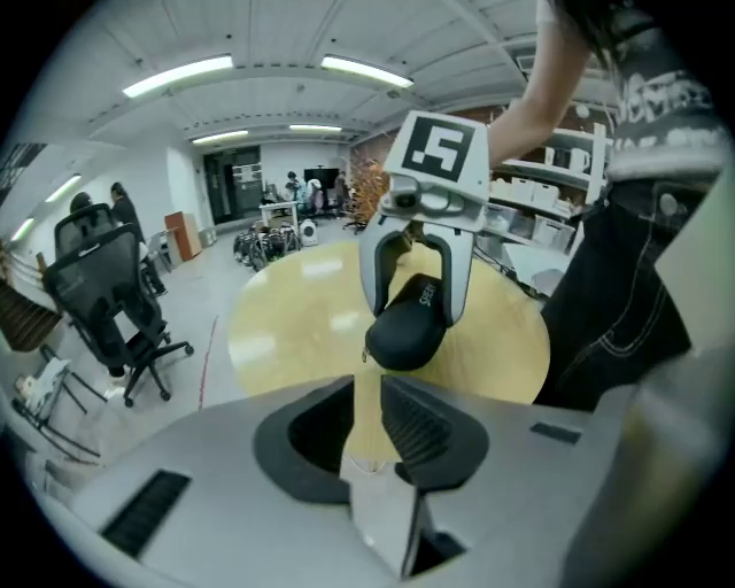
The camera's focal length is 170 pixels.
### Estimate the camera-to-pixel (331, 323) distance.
238 millimeters from the camera.

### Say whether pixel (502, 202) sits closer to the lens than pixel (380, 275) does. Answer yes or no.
No

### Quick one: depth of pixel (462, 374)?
Roughly 167 millimeters from the viewpoint.

